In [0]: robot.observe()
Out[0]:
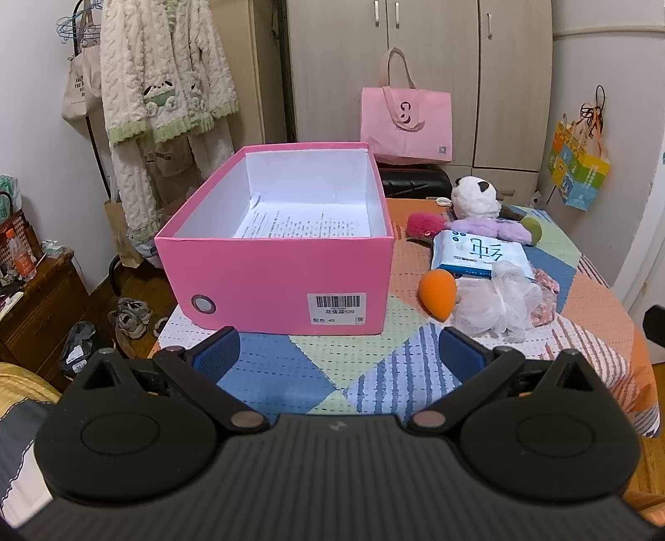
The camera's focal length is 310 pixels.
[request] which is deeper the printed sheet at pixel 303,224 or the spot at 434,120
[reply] The spot at 434,120
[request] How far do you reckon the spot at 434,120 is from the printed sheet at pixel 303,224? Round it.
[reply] 29 inches
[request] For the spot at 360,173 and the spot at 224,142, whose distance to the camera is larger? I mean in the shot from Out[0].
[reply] The spot at 224,142
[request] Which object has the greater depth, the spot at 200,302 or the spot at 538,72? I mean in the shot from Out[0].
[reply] The spot at 538,72
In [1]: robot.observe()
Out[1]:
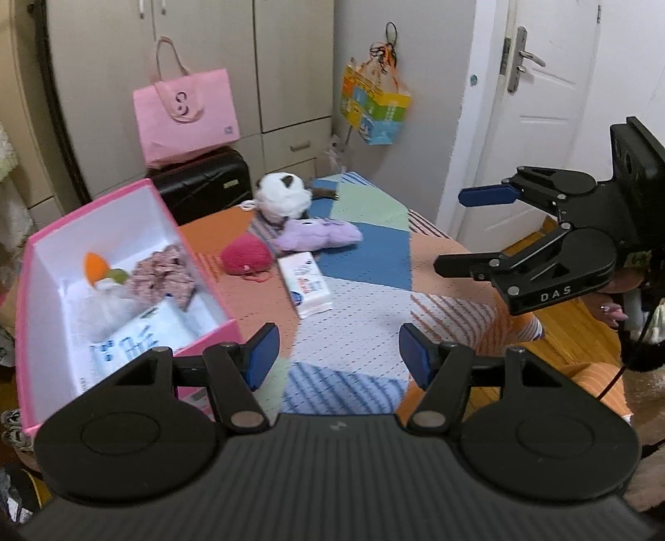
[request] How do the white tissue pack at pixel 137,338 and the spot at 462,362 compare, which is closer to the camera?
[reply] The spot at 462,362
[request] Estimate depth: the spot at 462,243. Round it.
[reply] 45 inches
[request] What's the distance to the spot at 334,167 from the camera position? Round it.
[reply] 52 inches
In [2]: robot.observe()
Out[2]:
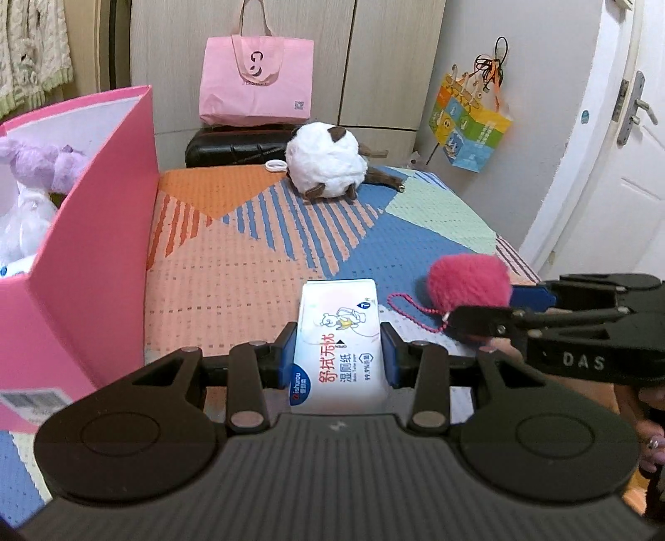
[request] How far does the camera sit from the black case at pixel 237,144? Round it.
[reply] 30 inches
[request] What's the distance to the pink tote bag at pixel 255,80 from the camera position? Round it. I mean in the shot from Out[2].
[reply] 29 inches
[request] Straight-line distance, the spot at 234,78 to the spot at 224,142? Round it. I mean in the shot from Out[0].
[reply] 11 inches
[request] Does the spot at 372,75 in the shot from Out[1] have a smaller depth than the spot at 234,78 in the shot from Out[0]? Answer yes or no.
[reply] Yes
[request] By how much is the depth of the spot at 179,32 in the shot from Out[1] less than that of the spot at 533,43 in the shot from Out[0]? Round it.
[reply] 4 inches
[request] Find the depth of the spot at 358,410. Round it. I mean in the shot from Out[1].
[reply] 10 inches
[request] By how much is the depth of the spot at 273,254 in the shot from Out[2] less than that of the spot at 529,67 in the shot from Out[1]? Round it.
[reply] 19 inches
